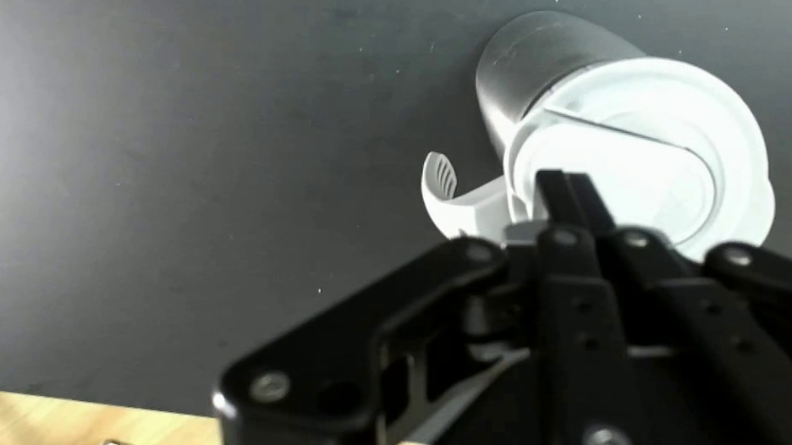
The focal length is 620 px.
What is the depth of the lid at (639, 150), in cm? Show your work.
Physical size ~ 8.5 cm
Edge pixels: (519, 125), (767, 177)
Size in the image = sqrt((767 - 519)**2 + (177 - 125)**2) = 253 px
Distance from the camera = focal length * physical size / size in the image = 620 * 8.5 / 253 = 20.8 cm
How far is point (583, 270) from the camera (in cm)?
11.6
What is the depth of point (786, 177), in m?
0.465
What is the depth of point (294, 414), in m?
0.082
